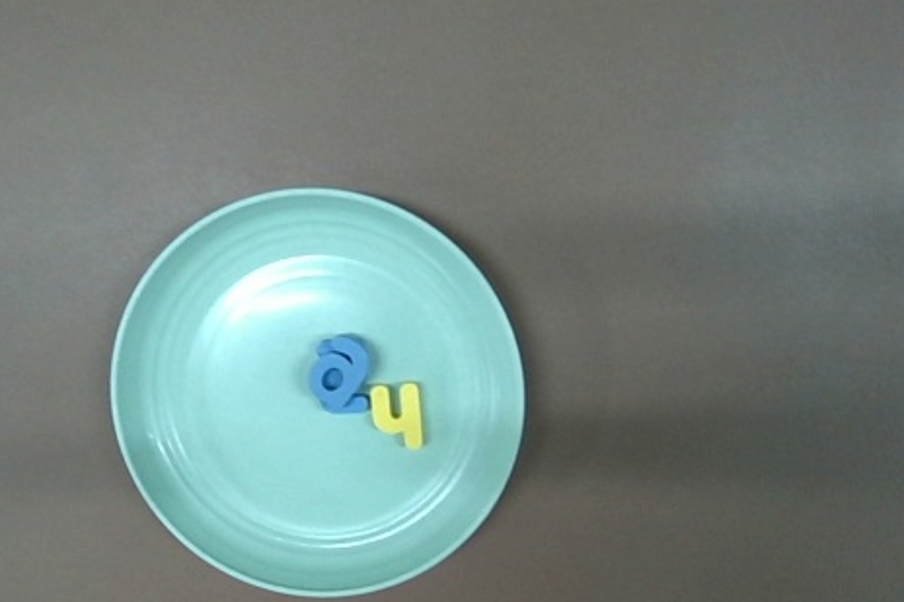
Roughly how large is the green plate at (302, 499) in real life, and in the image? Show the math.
True size ≈ 19.8 cm
Edge pixels: (112, 392), (523, 392)
Apparent size = 523 − 112 = 411 px
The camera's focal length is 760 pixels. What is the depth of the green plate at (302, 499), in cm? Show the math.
Distance = focal length × true size ÷ apparent size = 760 × 19.8 ÷ 411 = 36.6 cm
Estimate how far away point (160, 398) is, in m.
0.382
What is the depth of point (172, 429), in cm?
38.7
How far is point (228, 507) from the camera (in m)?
0.394
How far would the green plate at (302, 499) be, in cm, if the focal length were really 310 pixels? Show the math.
Distance = focal length × true size ÷ apparent size = 310 × 19.8 ÷ 411 = 14.9 cm
